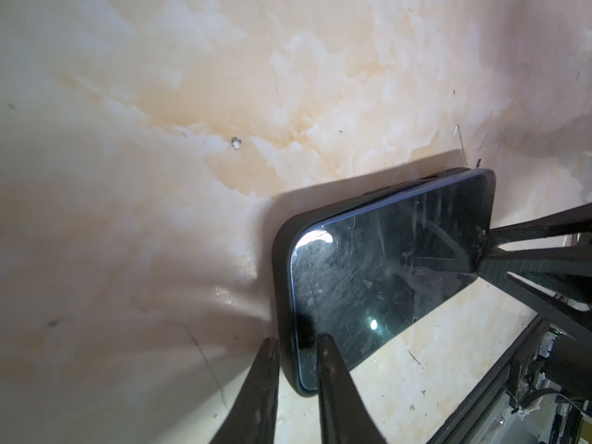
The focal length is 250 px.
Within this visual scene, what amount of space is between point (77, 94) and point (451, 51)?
17.1cm

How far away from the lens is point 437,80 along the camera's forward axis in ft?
0.437

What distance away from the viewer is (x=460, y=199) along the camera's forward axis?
0.134 m

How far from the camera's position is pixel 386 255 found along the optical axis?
0.361ft

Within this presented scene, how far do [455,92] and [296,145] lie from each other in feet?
0.385

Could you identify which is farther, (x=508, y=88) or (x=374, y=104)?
(x=508, y=88)

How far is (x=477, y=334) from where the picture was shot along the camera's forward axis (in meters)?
0.236

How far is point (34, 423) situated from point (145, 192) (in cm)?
6.1

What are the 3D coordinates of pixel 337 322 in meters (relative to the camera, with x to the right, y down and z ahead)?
(0.017, 0.038, 0.102)

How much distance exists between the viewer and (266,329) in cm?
10.1

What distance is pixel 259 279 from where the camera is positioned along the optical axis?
0.094 meters

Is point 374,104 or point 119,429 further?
point 374,104

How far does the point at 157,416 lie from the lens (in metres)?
0.083

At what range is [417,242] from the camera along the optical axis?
0.121 m

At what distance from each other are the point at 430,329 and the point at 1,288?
0.212m

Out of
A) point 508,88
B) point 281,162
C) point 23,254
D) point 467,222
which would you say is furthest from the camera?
point 508,88

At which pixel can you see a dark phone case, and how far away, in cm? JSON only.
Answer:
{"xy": [280, 269], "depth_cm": 8.7}

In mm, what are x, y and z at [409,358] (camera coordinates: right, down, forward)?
(76, 85, 170)
